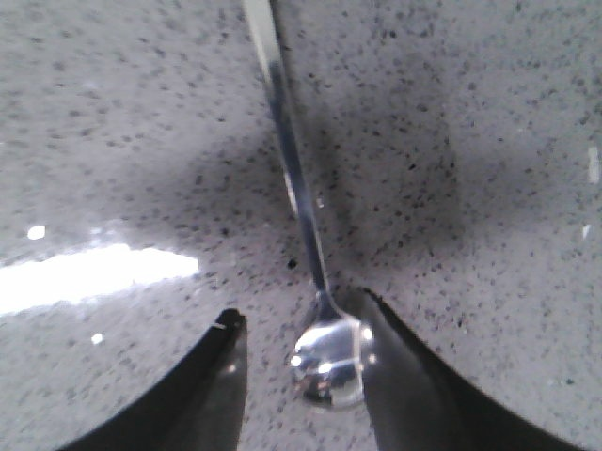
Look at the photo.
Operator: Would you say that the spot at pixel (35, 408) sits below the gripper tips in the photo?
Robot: Yes.
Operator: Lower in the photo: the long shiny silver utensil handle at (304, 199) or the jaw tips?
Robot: The jaw tips.
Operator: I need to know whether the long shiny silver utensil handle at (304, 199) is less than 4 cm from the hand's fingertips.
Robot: No.
